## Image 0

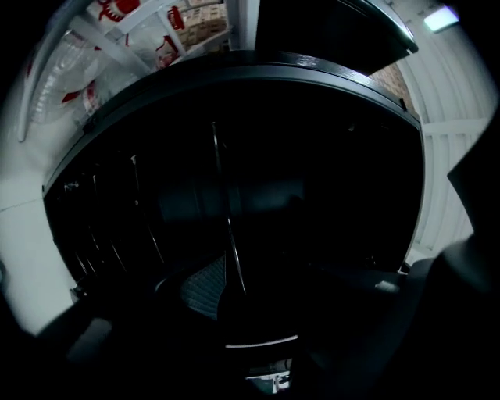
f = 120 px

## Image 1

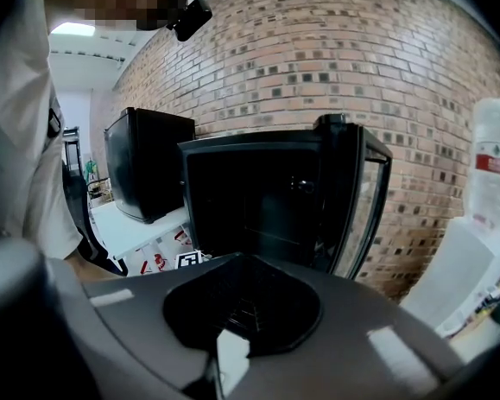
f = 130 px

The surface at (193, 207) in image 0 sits 37.8 centimetres from the camera.
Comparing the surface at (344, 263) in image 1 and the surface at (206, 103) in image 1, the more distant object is the surface at (206, 103) in image 1.
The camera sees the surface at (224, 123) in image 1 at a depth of 59.3 centimetres.
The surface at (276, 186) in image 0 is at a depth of 38.5 centimetres.
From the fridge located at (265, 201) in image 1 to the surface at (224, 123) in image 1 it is 43.8 centimetres.
